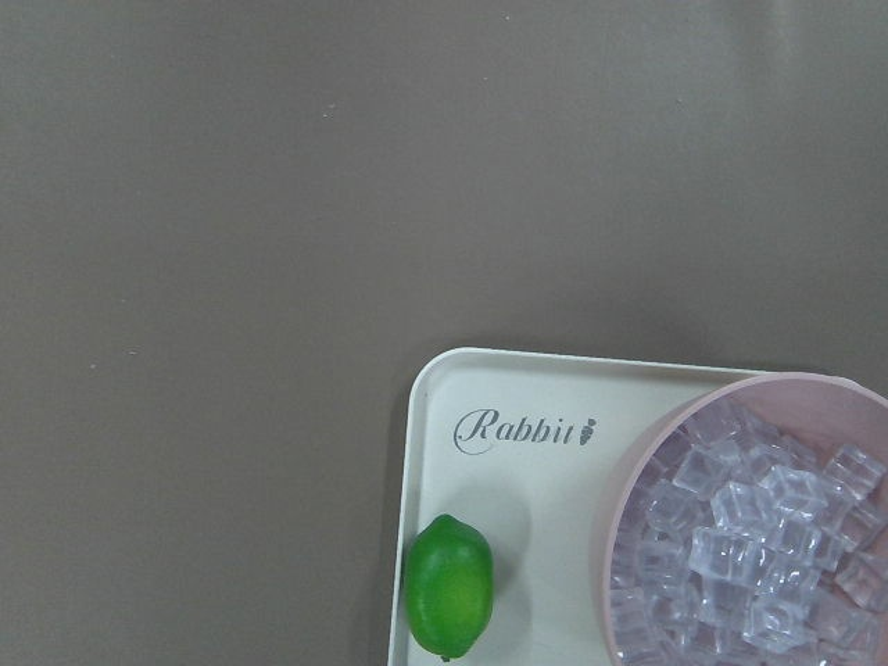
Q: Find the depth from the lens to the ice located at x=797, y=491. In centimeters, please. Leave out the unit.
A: 33.6
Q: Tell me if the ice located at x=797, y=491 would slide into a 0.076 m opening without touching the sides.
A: yes
